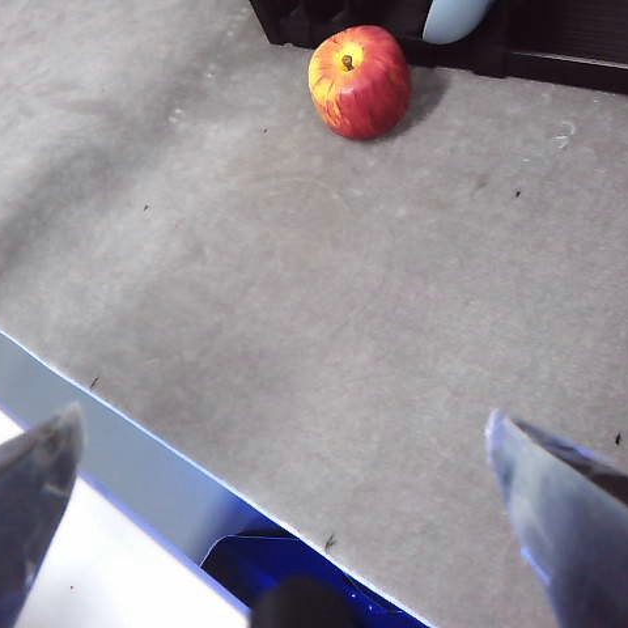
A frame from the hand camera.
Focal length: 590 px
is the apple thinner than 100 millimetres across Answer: yes
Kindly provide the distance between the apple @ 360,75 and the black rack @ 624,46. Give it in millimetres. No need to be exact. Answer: 175
